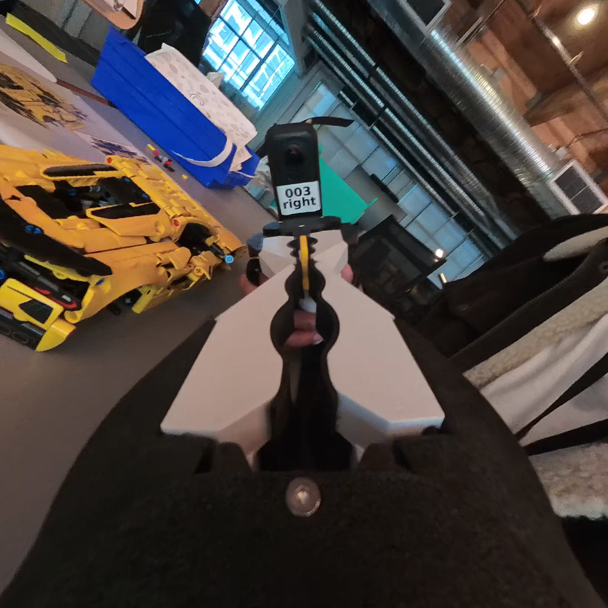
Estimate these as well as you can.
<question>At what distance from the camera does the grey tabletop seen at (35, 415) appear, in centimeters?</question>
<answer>The grey tabletop seen at (35, 415) sits about 13.4 centimeters away.</answer>
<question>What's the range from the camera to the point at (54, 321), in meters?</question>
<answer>0.145 meters.</answer>
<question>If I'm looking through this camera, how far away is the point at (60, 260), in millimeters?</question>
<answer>I'd estimate 132 millimeters.</answer>
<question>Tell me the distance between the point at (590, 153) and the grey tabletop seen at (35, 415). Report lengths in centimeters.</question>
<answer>Around 527.0 centimeters, point to point.</answer>
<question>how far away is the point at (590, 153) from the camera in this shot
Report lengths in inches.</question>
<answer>135.2 inches.</answer>
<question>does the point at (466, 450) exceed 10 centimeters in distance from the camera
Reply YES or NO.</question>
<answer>NO</answer>
